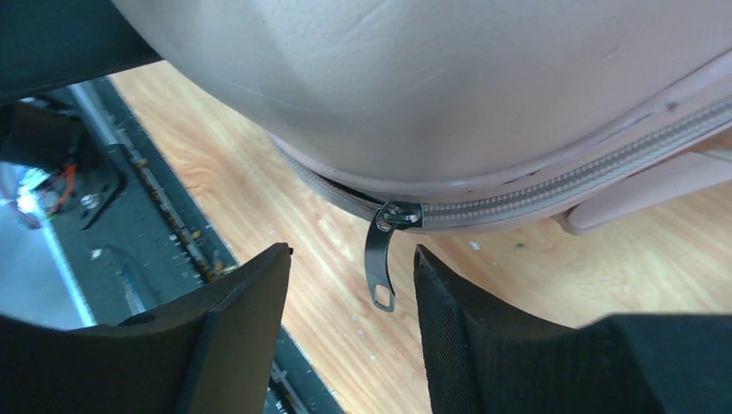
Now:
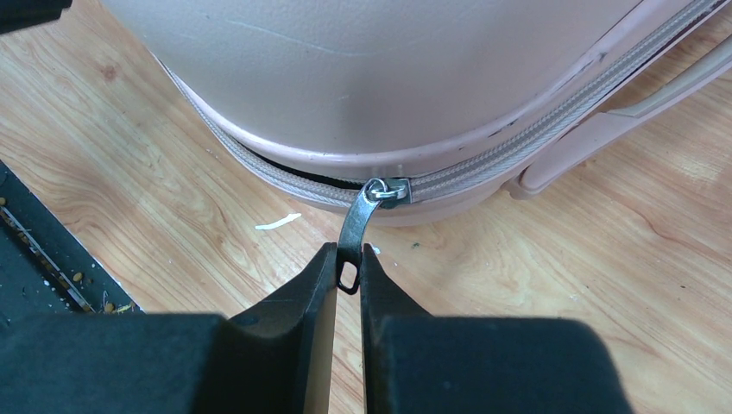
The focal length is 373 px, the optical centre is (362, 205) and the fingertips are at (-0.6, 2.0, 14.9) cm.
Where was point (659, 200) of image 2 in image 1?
out of view
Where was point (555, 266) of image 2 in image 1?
[694, 288]
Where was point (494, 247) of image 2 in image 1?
[616, 259]
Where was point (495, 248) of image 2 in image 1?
[618, 262]
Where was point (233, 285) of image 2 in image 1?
[326, 261]
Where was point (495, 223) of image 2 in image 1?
[621, 233]
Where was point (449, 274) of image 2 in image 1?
[555, 283]
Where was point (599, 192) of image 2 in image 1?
out of view
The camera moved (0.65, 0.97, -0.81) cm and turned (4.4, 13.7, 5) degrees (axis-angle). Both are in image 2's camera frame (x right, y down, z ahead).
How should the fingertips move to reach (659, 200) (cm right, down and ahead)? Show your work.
Same point in image 1: out of view, so can't triangulate
Estimated depth ~ 22.1 cm
Right of the camera ~ 17.9 cm
Down from the camera ~ -0.3 cm
Offset = (right, down, depth) - fingertips = (17.9, -0.3, 22.1) - (-0.6, 2.0, 14.9) = (18.5, -2.3, 7.2) cm
Between the fingers? no
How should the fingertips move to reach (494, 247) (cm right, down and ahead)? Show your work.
Same point in image 1: (616, 259)
Lens distortion: small
Without the rotation = (616, 259) rotated by (-4.4, -13.7, -5) degrees = (508, 264)
Disparity in y = 264 - 247 = 17 px
Pixels from centre = 264 - 205 = 59 px
Depth = (focal length * move down - pixels from centre * move ahead) / disparity = (373 * 0.97 - 59 * (-0.81)) / 17 = (361.81 - (-47.79)) / 17 = 409.6 / 17 = 24.1 cm
Right of the camera = (x - centre x) * depth / focal length = (494 - 362) * 24.1 / 373 = 8.5 cm
Down from the camera = (y - centre y) * depth / focal length = (247 - 205) * 24.1 / 373 = 2.7 cm
Offset = (right, down, depth) - fingertips = (8.5, 2.7, 24.1) - (-0.6, 2.0, 14.9) = (9.1, 0.7, 9.2) cm
Between the fingers? no
